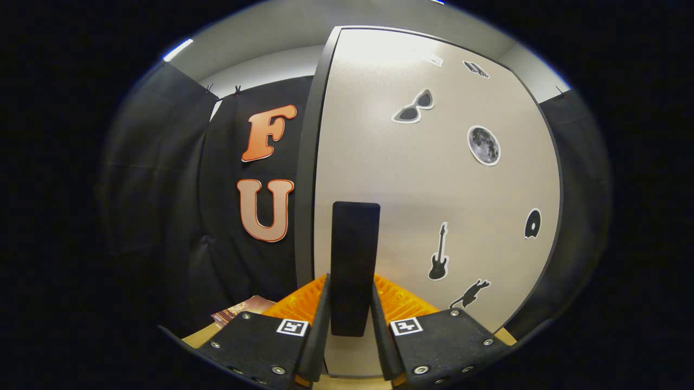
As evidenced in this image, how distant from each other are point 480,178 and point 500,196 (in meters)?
0.032

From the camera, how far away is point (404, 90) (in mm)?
133

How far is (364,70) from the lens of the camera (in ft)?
0.451

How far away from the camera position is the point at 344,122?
0.143 m

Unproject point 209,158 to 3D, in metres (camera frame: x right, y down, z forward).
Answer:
(-0.776, -0.273, 0.708)

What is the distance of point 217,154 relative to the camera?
2.389ft

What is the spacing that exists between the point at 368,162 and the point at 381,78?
108mm

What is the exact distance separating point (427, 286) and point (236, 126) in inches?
43.05

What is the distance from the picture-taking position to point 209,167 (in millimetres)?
709

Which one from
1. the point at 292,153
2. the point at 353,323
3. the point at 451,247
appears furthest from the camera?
the point at 292,153

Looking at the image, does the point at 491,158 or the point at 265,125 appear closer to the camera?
the point at 491,158

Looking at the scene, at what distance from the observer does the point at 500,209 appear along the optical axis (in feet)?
0.413

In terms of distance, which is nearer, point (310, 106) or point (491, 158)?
point (491, 158)

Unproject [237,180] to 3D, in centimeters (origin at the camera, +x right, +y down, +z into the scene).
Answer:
(-55.7, -12.0, 73.2)

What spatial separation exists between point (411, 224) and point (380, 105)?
12.4 cm

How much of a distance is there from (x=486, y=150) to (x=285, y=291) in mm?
926

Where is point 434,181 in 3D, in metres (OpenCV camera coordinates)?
(0.067, -0.020, 0.134)

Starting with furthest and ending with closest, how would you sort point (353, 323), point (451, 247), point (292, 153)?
point (292, 153) → point (451, 247) → point (353, 323)

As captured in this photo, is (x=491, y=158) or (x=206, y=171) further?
(x=206, y=171)

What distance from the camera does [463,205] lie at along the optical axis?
0.132 metres

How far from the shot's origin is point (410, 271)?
0.141 m

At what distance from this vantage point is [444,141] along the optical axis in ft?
0.433

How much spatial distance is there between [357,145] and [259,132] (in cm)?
81.7
